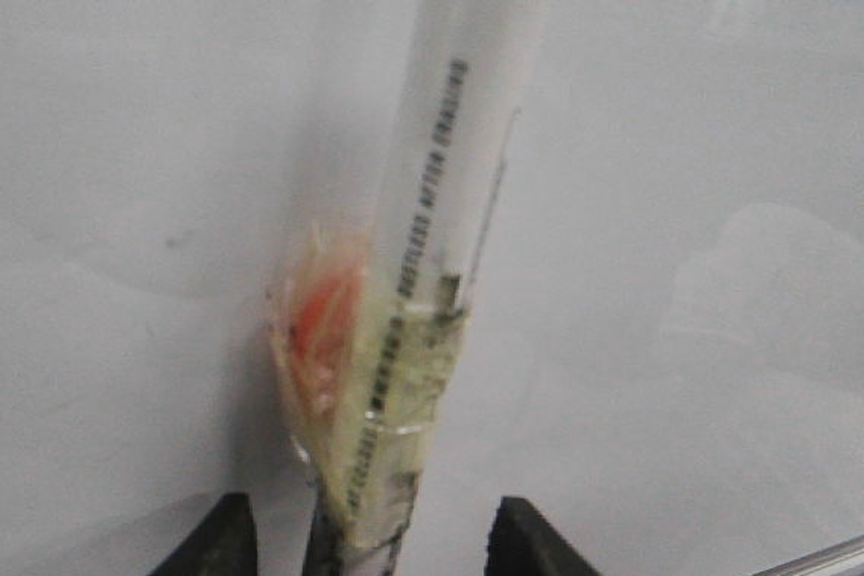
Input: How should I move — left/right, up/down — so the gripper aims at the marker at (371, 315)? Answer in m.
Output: 0.000 m left, 0.038 m up
